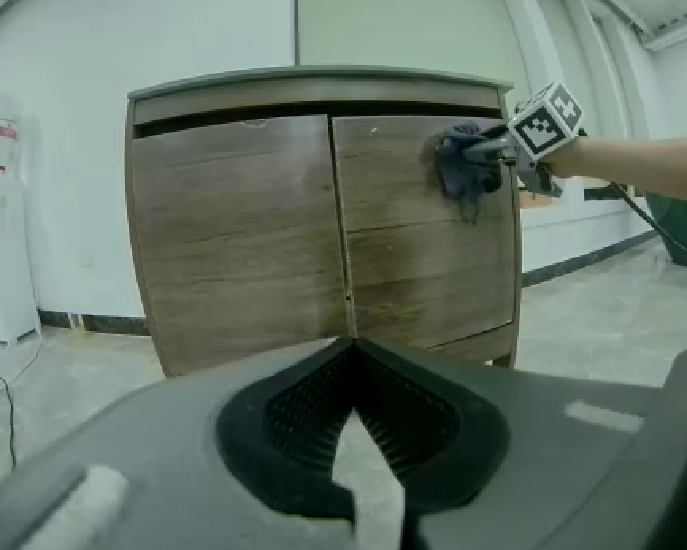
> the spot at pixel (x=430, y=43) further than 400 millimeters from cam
yes
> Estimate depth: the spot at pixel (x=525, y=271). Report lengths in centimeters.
105.1 centimeters.
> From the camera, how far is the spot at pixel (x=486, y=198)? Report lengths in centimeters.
Around 40.6 centimeters.
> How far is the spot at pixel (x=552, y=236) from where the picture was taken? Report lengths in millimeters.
Roughly 1034 millimeters.
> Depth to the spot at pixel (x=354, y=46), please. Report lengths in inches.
I'd say 34.6 inches.
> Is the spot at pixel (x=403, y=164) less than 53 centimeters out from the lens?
yes
